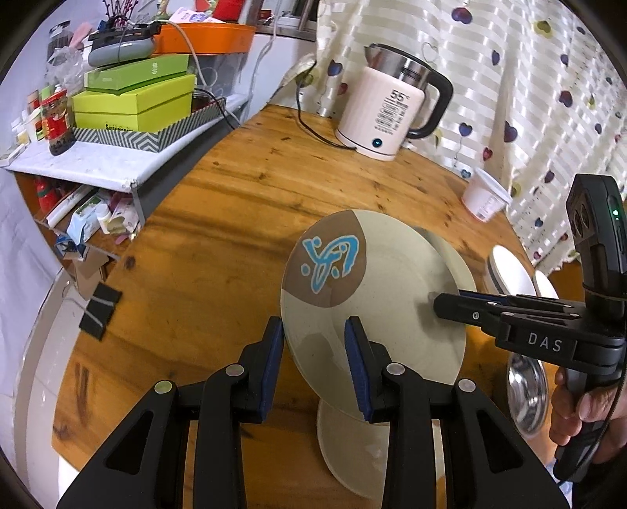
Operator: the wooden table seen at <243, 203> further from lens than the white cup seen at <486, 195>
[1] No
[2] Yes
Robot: 1
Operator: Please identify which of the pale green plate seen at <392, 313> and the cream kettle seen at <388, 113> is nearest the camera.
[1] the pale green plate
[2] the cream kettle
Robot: 1
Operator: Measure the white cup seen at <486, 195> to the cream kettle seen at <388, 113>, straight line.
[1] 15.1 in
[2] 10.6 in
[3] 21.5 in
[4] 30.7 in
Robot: 2
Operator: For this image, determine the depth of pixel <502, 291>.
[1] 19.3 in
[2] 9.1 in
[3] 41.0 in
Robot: 2
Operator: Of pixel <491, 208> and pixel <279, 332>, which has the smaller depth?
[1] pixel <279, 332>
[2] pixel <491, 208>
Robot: 1
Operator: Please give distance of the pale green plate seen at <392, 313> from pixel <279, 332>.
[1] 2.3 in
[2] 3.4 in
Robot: 2
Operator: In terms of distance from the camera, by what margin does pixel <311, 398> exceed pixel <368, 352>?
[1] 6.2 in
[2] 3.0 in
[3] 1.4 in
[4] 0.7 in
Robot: 2
